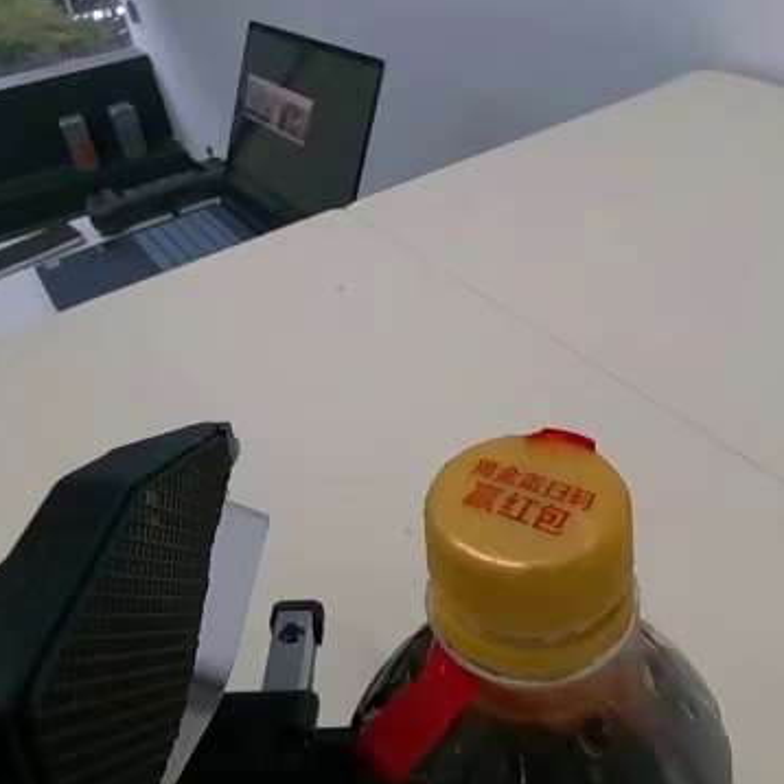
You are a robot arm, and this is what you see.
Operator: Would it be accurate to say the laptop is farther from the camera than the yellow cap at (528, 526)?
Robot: yes
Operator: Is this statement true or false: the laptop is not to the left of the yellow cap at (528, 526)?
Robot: false
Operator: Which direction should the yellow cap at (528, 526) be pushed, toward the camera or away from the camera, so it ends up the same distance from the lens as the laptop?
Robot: away from the camera
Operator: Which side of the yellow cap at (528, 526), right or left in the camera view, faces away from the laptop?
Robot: right
